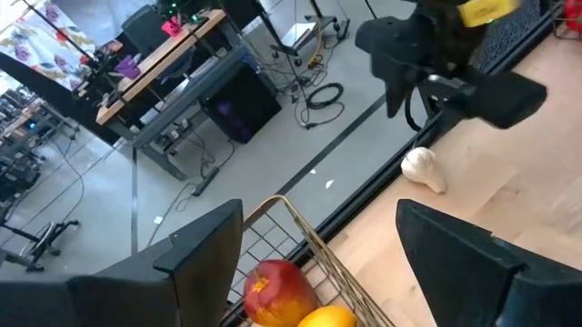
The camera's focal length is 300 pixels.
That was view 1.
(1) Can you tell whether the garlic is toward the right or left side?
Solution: Right
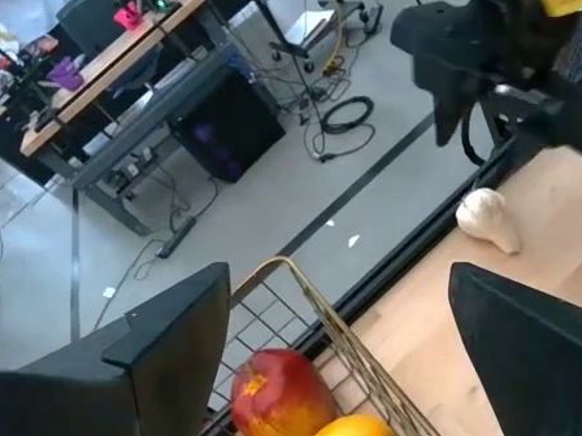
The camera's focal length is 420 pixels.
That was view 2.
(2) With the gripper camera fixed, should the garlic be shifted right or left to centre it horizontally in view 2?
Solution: Left
